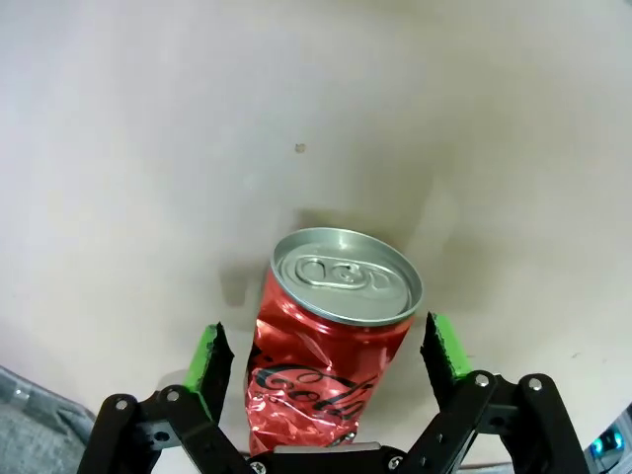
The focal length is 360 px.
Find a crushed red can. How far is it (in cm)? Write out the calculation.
Location: (341, 300)
Edge pixels: (256, 331), (387, 364)
Span in the image = sqrt((387 - 256)^2 + (364 - 331)^2) = 135 px
Real span ≈ 4.5 cm
Distance from the camera = focal length * real span / span in the image = 360 * 4.5 / 135 = 12.0 cm
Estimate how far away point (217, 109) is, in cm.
11.4
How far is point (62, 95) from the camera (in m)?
0.111
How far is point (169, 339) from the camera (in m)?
0.171
